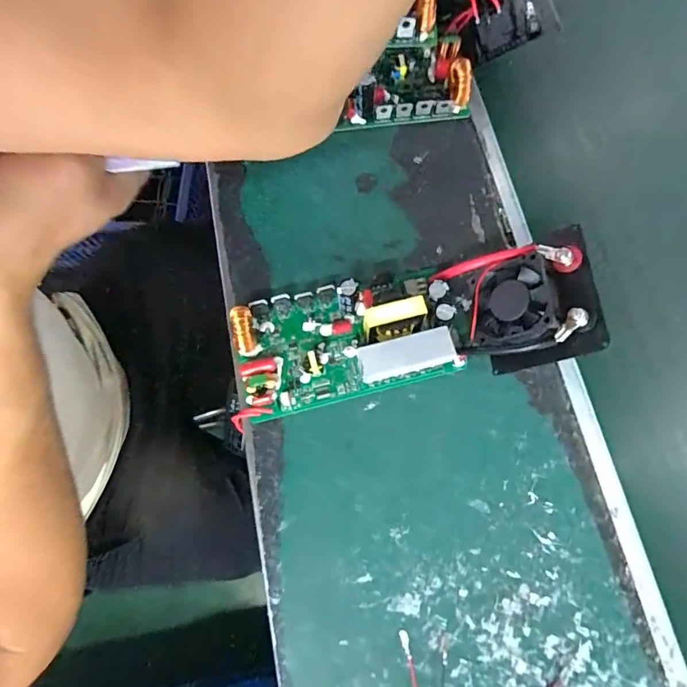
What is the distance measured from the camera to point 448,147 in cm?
44.1

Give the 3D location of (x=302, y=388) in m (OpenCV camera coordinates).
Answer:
(-0.035, 0.038, 0.370)

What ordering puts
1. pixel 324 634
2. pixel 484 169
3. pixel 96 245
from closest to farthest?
pixel 324 634 < pixel 484 169 < pixel 96 245

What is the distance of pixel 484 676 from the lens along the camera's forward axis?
0.314 meters

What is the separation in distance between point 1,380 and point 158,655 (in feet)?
3.467

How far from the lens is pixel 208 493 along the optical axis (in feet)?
1.731

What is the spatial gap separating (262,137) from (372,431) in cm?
24.5

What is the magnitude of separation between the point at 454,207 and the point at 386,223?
67 mm

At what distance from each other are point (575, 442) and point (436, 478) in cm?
11.7

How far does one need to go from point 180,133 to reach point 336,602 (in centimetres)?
32.3

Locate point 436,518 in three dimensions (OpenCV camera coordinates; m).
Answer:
(0.073, 0.137, 0.343)

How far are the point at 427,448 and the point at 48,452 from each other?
26.0 centimetres

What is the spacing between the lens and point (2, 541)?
23.2 centimetres

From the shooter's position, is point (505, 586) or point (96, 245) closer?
point (505, 586)

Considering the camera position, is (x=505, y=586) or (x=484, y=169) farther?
(x=484, y=169)

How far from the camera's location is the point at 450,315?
35.0 cm

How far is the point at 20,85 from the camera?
0.550 feet

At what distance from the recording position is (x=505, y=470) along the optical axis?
0.351 m

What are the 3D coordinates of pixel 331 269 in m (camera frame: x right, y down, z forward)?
(-0.011, -0.069, 0.406)

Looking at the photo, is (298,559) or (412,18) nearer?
(298,559)

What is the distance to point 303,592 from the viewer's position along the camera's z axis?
332 millimetres

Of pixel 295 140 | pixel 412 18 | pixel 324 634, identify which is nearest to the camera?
pixel 295 140

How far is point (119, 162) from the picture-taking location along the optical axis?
0.787ft
